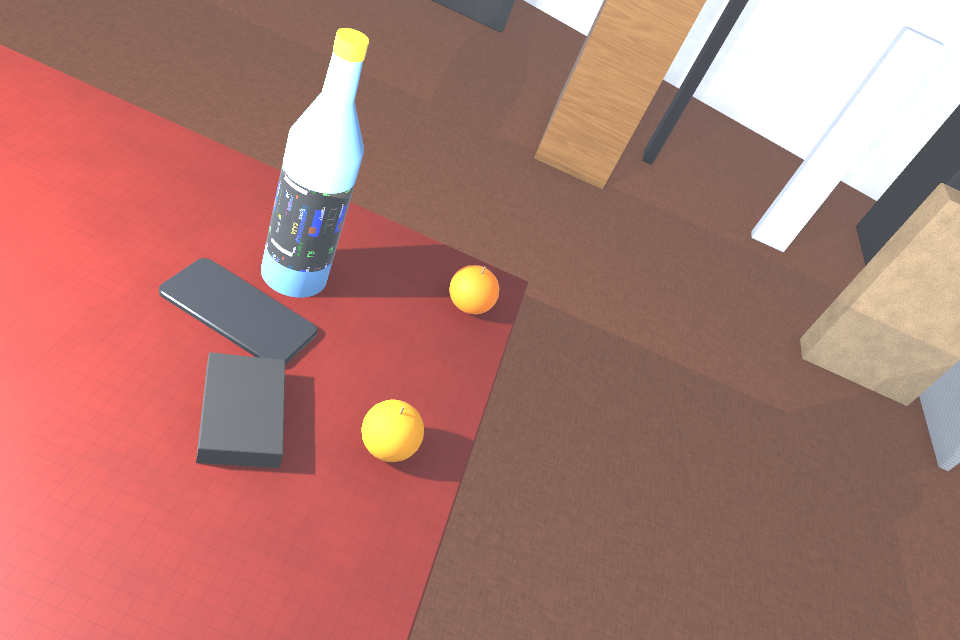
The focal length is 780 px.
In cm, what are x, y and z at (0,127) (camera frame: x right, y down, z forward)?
(-56.0, -22.5, 91.2)

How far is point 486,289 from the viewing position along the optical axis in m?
0.929

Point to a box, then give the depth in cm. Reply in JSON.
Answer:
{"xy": [242, 411], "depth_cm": 72.5}

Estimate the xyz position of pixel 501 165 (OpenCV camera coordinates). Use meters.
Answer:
(0.074, -0.529, 2.677)

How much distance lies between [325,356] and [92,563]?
0.305 m

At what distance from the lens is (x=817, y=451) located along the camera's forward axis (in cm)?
218.5

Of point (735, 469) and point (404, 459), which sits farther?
point (735, 469)

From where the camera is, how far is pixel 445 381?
0.872 meters

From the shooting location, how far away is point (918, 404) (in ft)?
8.284

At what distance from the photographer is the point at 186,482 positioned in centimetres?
68.3

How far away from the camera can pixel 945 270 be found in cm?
217.7

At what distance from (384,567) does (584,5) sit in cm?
352.6

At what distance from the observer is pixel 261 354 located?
0.800 meters

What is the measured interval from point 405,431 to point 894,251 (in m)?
1.951

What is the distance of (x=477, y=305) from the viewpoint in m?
0.932

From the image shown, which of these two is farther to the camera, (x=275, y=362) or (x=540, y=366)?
(x=540, y=366)

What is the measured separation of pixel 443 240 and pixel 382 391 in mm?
1476

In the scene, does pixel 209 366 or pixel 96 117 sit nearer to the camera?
pixel 209 366
